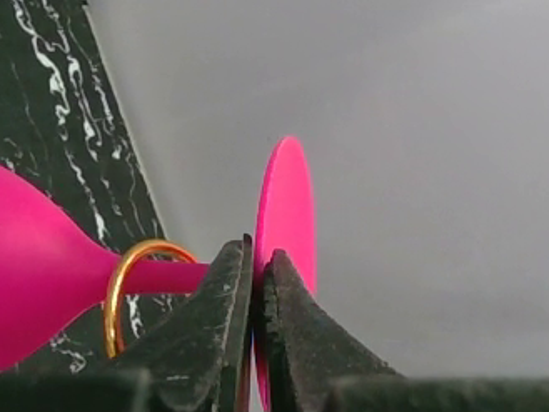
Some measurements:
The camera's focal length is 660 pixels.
> What's the distance to pixel column 441, row 92 from the camera position?
1) 1.321 m
2) 0.685 m
2) 0.685 m
> Where along the depth axis is pixel column 518, row 227, counting from the camera?
1) 0.684 m
2) 0.420 m
1) 0.684 m
> What's the depth to pixel column 69, row 150?
1) 1.367 m
2) 0.677 m
3) 0.335 m
2) 0.677 m
